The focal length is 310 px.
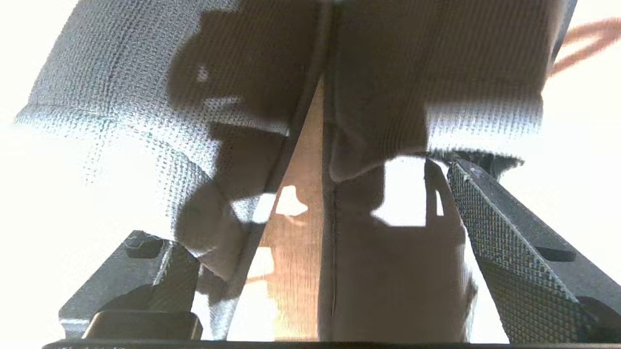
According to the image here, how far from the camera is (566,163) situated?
0.167 meters

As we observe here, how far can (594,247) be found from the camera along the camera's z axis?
7.03 inches

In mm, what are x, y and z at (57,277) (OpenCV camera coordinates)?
(-144, 59, 175)

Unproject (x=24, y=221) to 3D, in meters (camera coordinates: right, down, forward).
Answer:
(-0.156, 0.026, 0.167)

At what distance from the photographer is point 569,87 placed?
15.8cm

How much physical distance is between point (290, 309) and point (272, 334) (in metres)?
0.020

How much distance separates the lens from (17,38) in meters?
0.147

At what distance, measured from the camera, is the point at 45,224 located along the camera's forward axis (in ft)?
0.549

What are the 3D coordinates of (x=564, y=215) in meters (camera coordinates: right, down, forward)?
(0.141, 0.024, 0.174)

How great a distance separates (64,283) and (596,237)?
30.4 centimetres

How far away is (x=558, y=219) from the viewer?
17.4 cm

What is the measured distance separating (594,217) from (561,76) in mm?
83

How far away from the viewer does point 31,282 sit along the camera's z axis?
175 millimetres

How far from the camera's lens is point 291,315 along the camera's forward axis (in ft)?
0.573

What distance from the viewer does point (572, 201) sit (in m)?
0.172

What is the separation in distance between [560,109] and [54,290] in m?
0.294

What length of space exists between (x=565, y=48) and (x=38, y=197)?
0.918 feet

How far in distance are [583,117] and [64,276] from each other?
0.966 feet
